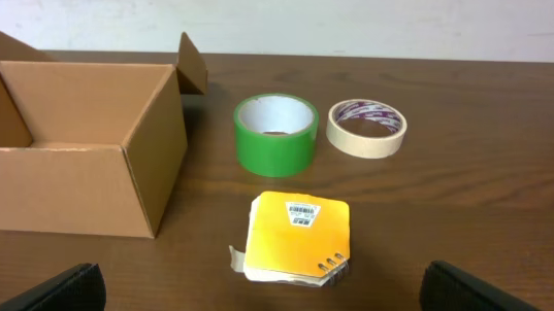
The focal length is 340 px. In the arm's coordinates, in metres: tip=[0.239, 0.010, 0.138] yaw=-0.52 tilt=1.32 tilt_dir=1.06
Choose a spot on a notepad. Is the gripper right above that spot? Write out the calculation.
Notepad: at (296, 237)
Spot straight below the gripper: below the image
Offset right in the image ≈ 0.026 m
Offset up in the image ≈ 0.122 m
Image right, in the arm's axes = (cos(yaw), sin(yaw)) = (cos(-0.52), sin(-0.52)) = (0.868, -0.497)
Image up, in the arm's axes = (-sin(yaw), cos(yaw)) = (0.497, 0.868)
Move = offset right · image right + offset up · image up = 0.026 · (0.868, -0.497) + 0.122 · (0.497, 0.868) = (0.083, 0.093) m
New position = tip + move = (0.239, 0.010) + (0.083, 0.093) = (0.322, 0.103) m
Length of the move = √(0.083² + 0.093²) = 0.125 m
Lined up (within 0.02 m)? 0.125 ≥ 0.02, so no
